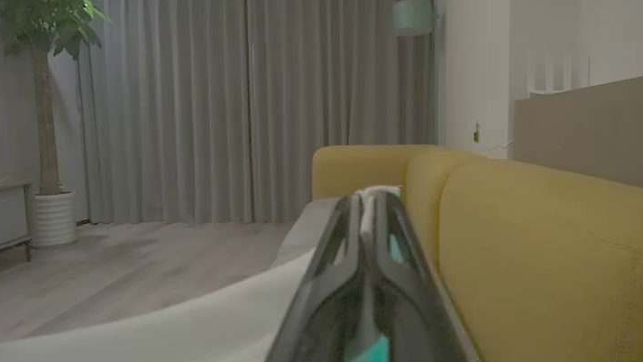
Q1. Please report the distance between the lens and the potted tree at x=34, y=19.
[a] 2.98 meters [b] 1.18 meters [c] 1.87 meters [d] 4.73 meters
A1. [a] 2.98 meters

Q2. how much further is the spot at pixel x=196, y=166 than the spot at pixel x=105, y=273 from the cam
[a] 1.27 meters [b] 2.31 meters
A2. [a] 1.27 meters

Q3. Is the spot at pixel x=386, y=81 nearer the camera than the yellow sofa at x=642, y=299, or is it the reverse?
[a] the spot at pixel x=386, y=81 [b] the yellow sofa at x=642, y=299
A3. [b] the yellow sofa at x=642, y=299

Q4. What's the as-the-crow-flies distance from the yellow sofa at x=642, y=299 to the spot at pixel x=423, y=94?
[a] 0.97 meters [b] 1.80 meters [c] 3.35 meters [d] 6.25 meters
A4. [c] 3.35 meters

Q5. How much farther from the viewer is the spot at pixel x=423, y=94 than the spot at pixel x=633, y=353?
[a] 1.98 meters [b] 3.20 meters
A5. [b] 3.20 meters

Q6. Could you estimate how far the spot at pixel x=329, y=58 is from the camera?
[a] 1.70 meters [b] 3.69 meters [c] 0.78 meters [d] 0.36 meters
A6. [b] 3.69 meters

